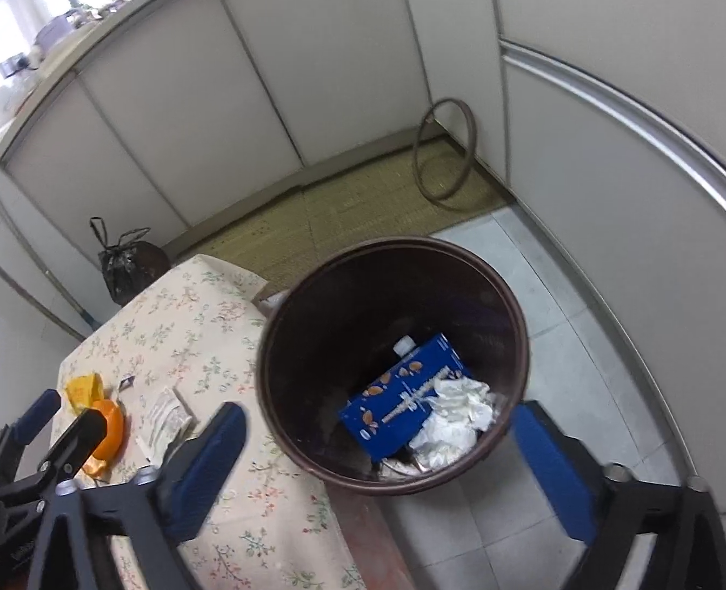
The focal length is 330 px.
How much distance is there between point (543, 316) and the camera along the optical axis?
54.1 centimetres

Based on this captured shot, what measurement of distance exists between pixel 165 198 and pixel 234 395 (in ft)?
2.464

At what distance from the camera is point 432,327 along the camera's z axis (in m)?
0.455

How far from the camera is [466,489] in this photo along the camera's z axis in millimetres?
425

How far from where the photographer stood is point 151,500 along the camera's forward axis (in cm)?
5.7

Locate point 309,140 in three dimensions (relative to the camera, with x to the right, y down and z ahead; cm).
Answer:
(-14.9, -42.0, 83.1)

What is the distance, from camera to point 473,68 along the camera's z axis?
509 millimetres

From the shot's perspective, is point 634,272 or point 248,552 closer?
point 248,552

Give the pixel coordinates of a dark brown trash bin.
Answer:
[396, 250]

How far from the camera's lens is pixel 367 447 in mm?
404

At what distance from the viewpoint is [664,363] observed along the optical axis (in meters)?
0.305

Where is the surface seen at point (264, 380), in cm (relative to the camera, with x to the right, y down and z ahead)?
(-9.7, 8.2, 30.9)

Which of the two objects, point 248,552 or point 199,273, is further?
point 199,273

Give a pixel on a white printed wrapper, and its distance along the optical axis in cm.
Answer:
(166, 417), 32.7 cm

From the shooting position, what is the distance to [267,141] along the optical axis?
79.8 centimetres

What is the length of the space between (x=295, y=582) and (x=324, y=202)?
862 mm

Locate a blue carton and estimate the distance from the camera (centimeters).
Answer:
[407,396], 42.4 centimeters

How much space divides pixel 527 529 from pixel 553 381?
245mm

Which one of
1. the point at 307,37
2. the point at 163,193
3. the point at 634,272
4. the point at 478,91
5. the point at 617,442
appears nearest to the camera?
the point at 634,272

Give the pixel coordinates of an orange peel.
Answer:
(110, 428)

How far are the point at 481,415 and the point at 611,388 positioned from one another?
27.1cm

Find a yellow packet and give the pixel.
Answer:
(82, 390)
